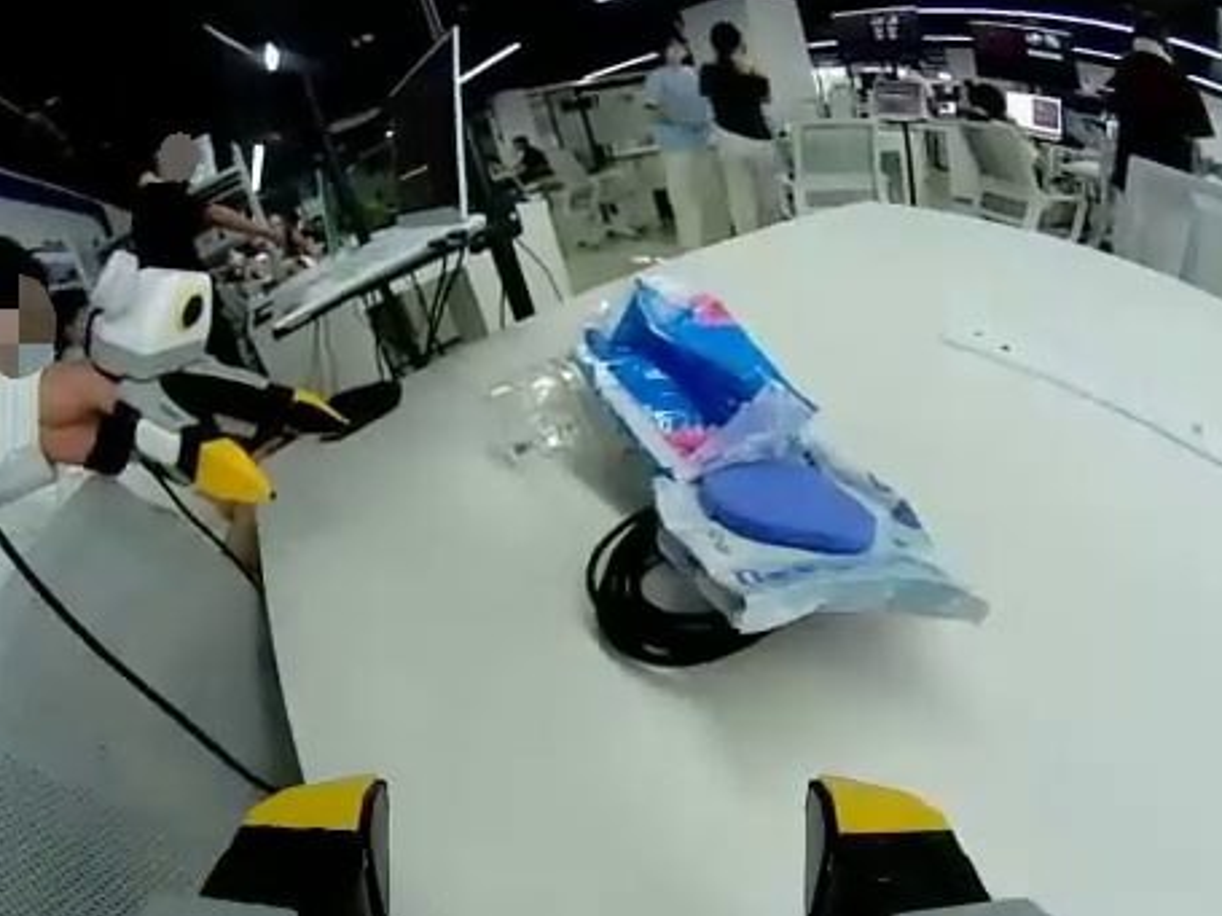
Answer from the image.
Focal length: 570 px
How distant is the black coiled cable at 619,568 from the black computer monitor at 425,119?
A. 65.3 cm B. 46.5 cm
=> A
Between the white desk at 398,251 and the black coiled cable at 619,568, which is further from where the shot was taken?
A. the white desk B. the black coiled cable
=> A
